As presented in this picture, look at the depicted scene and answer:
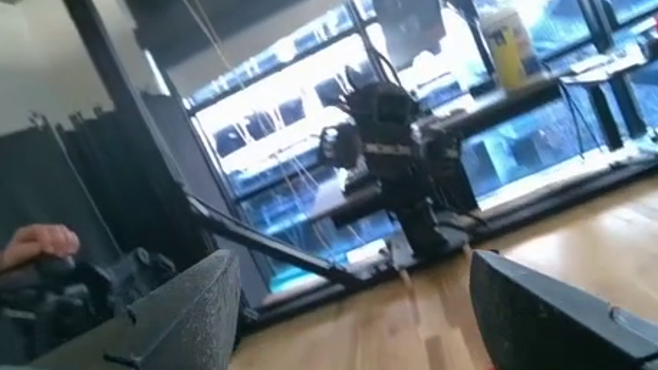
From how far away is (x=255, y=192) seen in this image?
3.557 metres

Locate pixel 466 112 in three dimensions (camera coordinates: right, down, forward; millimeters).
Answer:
(366, -193, 1256)

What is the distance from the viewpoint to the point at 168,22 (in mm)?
3411

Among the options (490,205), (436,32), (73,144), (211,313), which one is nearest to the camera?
(211,313)

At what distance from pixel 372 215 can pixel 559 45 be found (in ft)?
9.634

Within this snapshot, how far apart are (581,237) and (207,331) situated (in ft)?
2.150

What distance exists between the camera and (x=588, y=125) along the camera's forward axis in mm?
2888

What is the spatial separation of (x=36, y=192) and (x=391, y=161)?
2.303 meters

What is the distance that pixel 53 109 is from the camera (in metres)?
3.066

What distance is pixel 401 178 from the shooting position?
0.716m

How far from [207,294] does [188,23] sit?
3.685m

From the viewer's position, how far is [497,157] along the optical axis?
130.59 inches

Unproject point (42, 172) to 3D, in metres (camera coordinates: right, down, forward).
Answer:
(-1.500, -0.063, 2.393)

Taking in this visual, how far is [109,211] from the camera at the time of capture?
261.4 centimetres

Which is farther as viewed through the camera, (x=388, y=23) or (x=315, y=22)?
(x=315, y=22)

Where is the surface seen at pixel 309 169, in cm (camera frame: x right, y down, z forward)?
(-14.6, -11.2, 352.3)

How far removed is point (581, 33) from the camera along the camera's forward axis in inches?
134.34

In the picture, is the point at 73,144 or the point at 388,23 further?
the point at 73,144

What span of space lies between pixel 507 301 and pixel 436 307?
552 millimetres

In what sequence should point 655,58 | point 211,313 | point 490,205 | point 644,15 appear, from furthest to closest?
point 644,15 → point 655,58 → point 490,205 → point 211,313

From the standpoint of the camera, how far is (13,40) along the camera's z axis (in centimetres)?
304.7

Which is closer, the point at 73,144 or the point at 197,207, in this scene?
the point at 197,207

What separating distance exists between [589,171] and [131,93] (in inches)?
30.97
